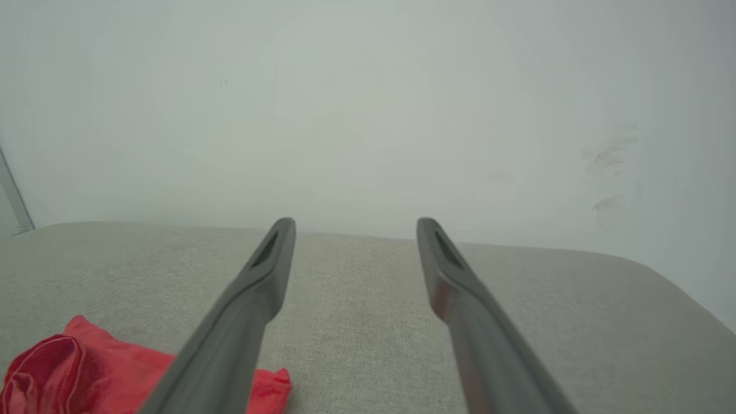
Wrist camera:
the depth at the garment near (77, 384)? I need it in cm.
Depth: 19.7 cm.
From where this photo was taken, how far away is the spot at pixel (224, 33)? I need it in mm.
Its depth is about 579 mm.
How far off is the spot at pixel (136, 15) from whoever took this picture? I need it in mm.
Roughly 589 mm.
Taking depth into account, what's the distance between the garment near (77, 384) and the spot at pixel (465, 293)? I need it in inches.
Roughly 10.9 in in a straight line.
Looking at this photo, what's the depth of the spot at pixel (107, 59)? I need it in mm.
Somewhere near 630 mm.
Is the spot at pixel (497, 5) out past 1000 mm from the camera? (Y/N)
N.
